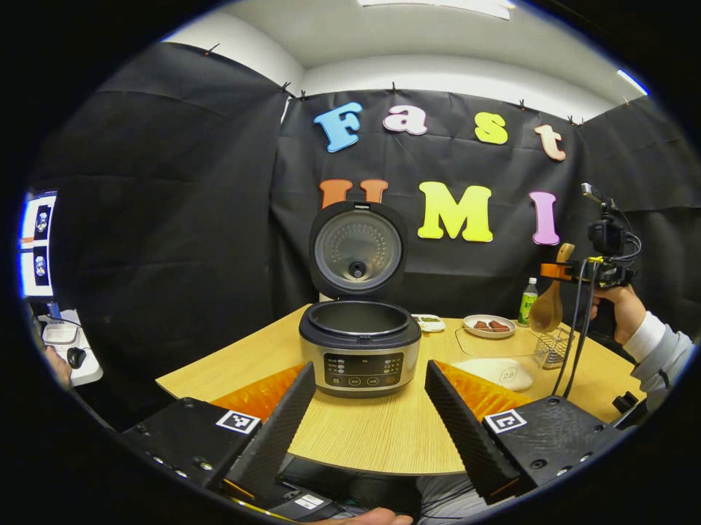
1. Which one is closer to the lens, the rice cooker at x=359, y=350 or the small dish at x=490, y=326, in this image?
The rice cooker
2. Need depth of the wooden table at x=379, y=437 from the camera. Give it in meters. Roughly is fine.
About 0.23 meters
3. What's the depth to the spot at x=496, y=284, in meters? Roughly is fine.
About 0.85 meters
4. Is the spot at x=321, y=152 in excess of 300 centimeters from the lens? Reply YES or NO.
NO
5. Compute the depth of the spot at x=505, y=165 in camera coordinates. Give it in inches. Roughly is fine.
About 33 inches
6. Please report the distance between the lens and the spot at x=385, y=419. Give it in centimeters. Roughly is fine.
About 28 centimeters
